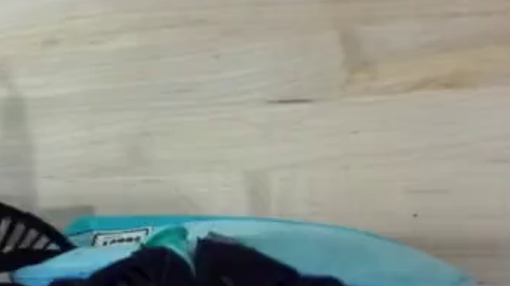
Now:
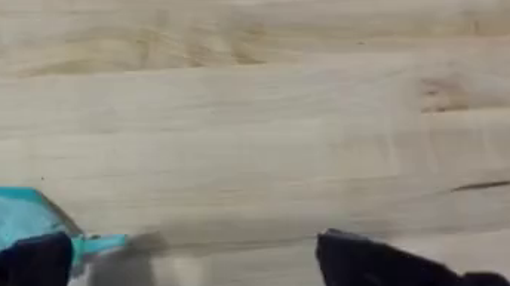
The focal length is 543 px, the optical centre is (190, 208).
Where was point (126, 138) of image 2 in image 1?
out of view
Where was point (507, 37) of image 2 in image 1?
out of view
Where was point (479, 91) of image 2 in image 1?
out of view
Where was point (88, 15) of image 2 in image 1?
[472, 18]
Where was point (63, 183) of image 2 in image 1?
[442, 220]
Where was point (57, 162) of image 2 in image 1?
[434, 195]
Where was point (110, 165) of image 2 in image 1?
[504, 201]
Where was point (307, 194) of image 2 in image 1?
out of view
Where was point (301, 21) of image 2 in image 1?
out of view
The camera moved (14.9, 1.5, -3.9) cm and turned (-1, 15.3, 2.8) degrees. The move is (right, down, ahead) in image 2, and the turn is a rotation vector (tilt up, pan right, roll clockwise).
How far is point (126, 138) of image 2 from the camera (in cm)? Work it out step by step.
Match in image 1: out of view, so can't triangulate
Depth by eye: about 39.0 cm
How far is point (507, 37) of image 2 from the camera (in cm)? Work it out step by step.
Match in image 1: out of view, so can't triangulate
Depth by eye: about 42.0 cm
